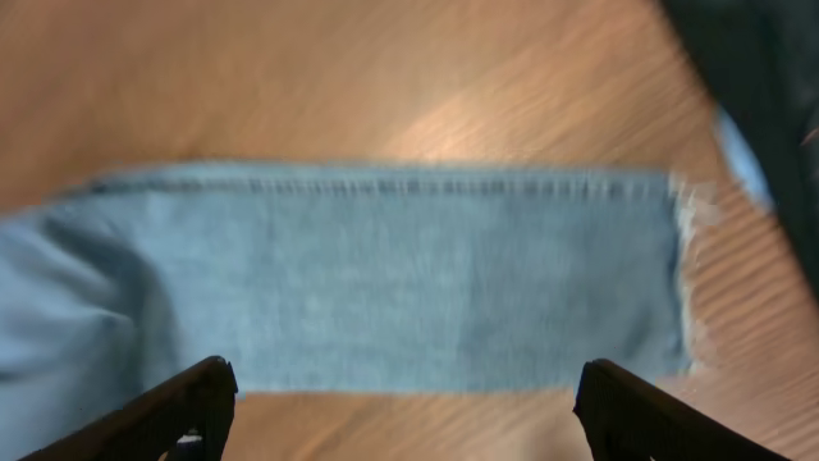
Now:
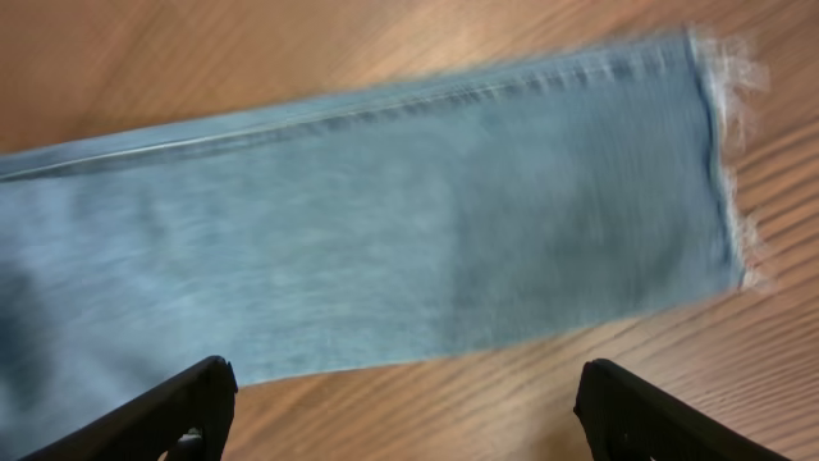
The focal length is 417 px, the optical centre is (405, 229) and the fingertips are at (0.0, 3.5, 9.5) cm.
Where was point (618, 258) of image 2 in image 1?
[595, 335]
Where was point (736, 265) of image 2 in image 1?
[685, 356]
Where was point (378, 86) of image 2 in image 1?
[421, 167]
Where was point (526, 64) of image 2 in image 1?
[547, 173]
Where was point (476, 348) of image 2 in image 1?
[469, 389]
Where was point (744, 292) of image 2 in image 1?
[690, 378]
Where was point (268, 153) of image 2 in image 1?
[327, 201]
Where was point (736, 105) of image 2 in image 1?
[696, 234]
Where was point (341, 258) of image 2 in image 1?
[368, 295]
